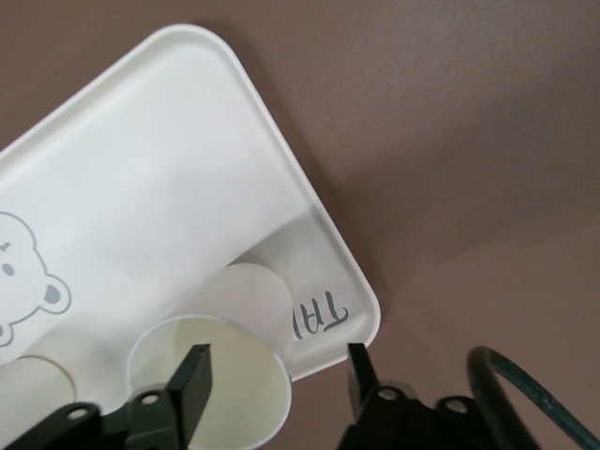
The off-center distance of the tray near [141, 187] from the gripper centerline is 9.0 cm left.
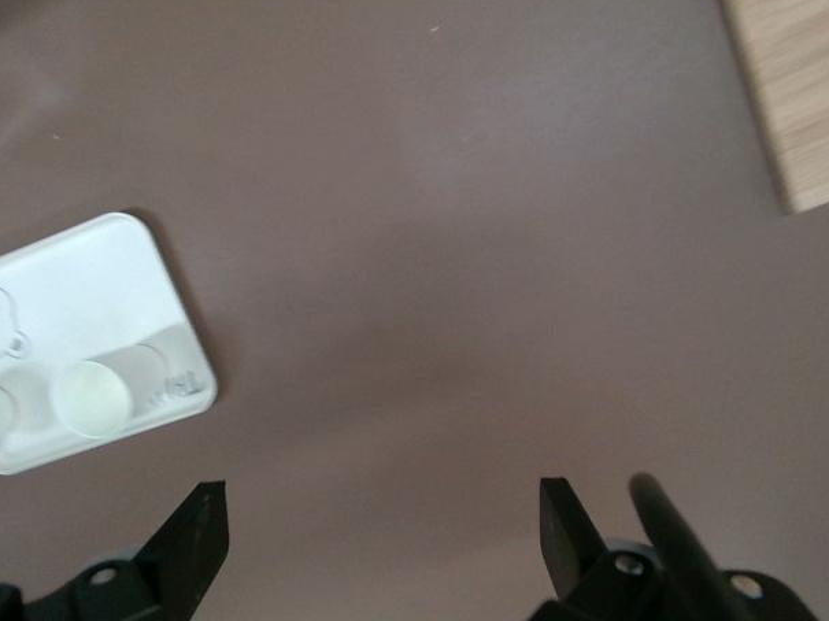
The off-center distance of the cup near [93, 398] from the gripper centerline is 27.9 cm left.
